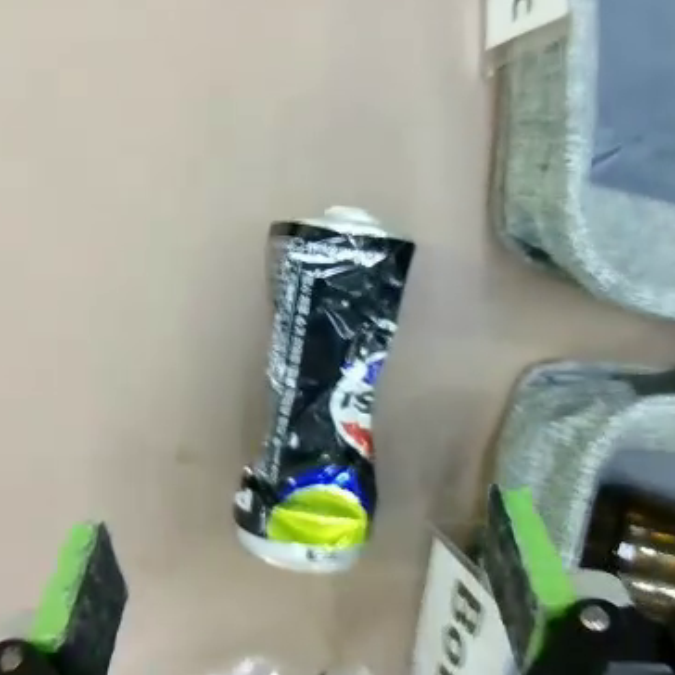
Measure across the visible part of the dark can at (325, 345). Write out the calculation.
Physical size: about 13.2 cm
Opposite edges: (294, 567), (346, 207)
Size in the image = sqrt((346 - 294)^2 + (567 - 207)^2) = 364 px
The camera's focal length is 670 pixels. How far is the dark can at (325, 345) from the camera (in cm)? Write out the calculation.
Distance from the camera = focal length * physical size / size in the image = 670 * 13.2 / 364 = 24.3 cm
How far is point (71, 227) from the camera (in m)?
0.29
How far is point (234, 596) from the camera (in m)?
0.31
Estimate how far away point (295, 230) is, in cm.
23.0
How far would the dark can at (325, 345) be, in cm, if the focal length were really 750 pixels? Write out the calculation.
Distance from the camera = focal length * physical size / size in the image = 750 * 13.2 / 364 = 27.2 cm
